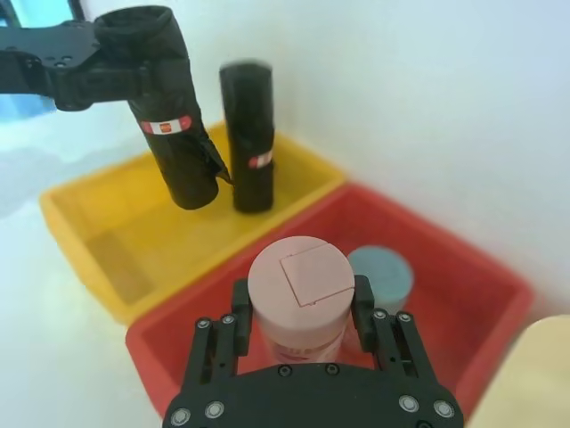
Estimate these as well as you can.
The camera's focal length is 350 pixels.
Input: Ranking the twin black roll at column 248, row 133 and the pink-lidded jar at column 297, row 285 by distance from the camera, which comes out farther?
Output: twin black roll
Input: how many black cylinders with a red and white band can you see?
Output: there are two.
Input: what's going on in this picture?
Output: a black gripper is around a pink-topped container over a red bin, while another gripper holds a black cylinder by a yellow bin with a similar one in it.
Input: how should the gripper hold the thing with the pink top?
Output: keep a steady, gentle grip on both sides and lift it straight up so it doesn't bump anything nearby.
